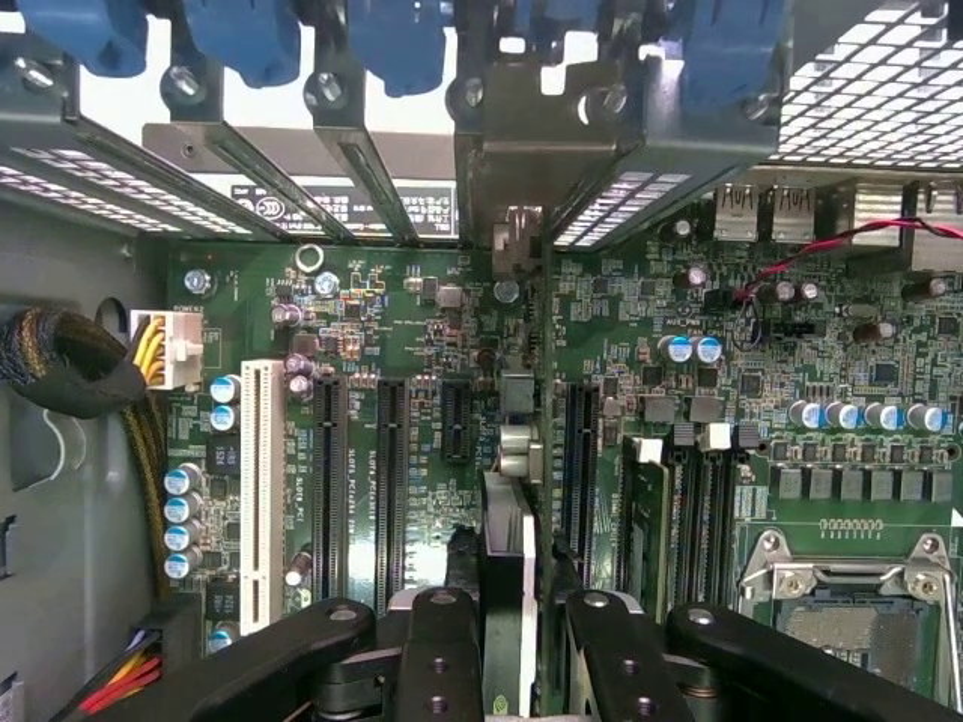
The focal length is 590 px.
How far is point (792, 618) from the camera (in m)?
0.200
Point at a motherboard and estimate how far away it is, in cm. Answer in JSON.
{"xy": [391, 318], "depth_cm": 19.4}
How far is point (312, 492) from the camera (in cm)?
19.5
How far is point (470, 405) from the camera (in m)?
0.195
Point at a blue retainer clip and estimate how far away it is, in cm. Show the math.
Pixel: (239, 36)
Edge pixels: (194, 44), (300, 44)
Apparent size = 300 - 194 = 106 px
Actual size ≈ 1.3 cm
Depth = focal length × actual size / apparent size = 590 × 1.3 / 106 = 7.2 cm
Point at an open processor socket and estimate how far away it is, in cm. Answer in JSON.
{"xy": [852, 600], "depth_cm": 20.0}
